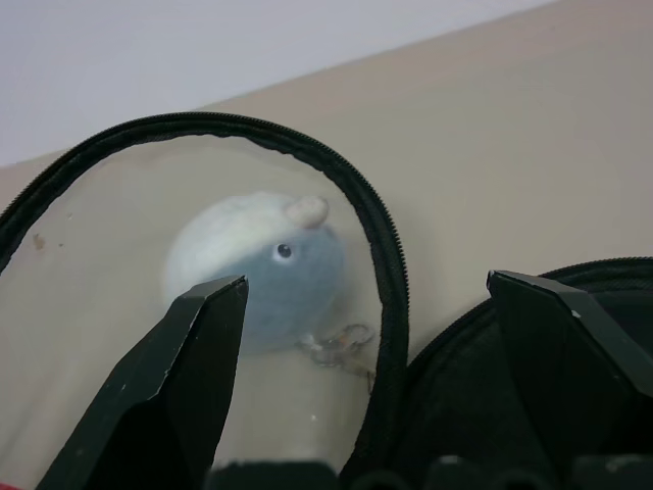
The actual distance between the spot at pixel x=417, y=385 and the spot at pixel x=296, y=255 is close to 0.07 m.
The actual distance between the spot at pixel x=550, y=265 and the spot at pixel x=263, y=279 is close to 0.14 m.
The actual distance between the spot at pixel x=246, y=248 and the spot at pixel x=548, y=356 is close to 0.11 m.
